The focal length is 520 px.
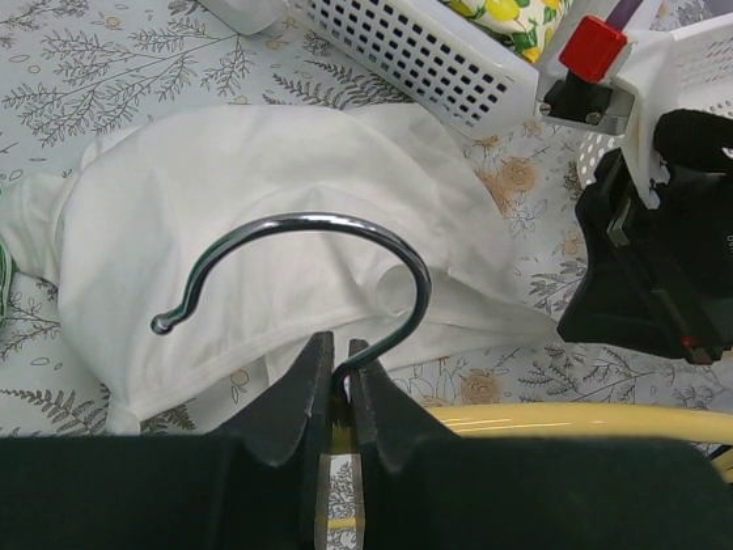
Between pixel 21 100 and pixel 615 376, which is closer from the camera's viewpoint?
pixel 21 100

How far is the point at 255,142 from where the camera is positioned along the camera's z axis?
1.030ft

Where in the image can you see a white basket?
(422, 41)

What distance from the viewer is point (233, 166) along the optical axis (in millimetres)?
309

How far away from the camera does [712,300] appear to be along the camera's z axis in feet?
0.77

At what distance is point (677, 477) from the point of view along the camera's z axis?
0.03 meters

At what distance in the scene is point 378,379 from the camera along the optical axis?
0.351ft

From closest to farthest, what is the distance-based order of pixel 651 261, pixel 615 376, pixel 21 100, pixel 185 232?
pixel 651 261
pixel 185 232
pixel 21 100
pixel 615 376

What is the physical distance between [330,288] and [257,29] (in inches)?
7.54

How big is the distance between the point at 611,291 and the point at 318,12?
0.26 m

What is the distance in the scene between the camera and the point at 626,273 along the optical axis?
0.24 meters

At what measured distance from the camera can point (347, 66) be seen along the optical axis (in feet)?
1.26

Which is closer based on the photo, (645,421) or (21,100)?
(645,421)

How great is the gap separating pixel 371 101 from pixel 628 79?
0.693 feet

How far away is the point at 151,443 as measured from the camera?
1.25 inches

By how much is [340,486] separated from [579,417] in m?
0.17

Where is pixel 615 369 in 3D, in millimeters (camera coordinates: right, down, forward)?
(177, 67, 368)

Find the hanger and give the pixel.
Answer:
(566,421)

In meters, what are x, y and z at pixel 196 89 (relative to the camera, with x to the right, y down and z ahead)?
(-0.114, -0.124, 0.342)
